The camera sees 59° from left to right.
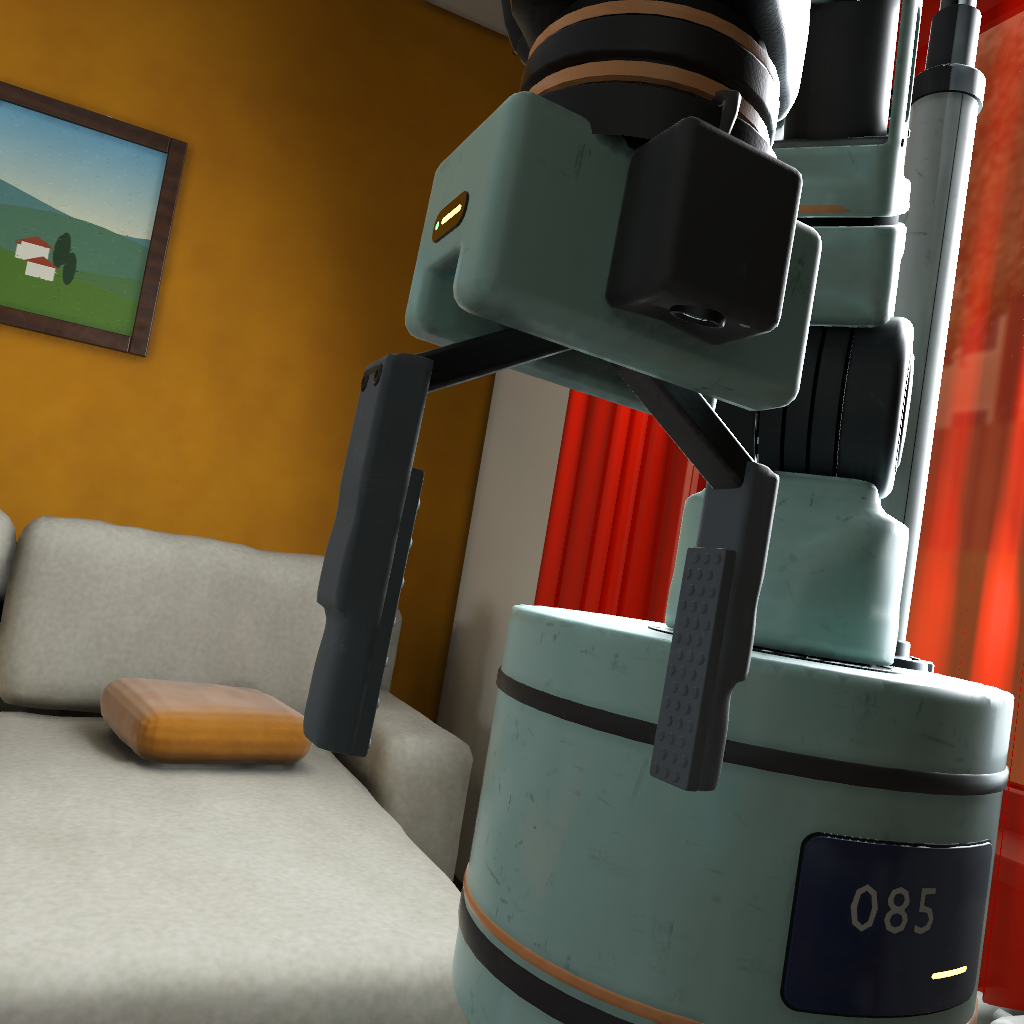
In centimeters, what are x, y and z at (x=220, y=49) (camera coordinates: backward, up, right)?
(-249.3, 128.7, -81.1)

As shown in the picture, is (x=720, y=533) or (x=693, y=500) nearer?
(x=720, y=533)

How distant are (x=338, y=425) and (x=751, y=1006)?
2323mm

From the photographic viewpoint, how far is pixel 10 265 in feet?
7.465

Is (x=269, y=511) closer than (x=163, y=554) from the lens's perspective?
No

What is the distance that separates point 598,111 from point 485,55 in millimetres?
2963

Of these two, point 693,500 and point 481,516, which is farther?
point 481,516

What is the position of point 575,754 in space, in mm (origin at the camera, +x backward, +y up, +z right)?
(-519, -141, 37)

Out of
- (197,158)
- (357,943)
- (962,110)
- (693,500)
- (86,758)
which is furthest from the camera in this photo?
(197,158)

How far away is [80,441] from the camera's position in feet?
7.728

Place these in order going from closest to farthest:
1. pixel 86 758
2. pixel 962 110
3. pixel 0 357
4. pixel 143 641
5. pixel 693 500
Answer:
pixel 693 500 < pixel 962 110 < pixel 86 758 < pixel 143 641 < pixel 0 357

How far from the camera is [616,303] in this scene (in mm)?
185

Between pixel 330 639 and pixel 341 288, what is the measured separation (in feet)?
8.498

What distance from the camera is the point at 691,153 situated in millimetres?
174

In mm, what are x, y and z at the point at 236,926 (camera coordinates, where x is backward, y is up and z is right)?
(-1123, -520, -345)

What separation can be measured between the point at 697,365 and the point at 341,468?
2.504 m

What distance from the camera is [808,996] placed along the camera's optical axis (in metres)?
0.461

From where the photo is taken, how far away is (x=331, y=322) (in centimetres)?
262.7

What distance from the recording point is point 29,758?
167.5 centimetres

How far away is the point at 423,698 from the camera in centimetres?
275.5

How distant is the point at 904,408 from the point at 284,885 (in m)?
1.082

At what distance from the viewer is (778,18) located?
20.2cm

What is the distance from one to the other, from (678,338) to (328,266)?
258.3cm
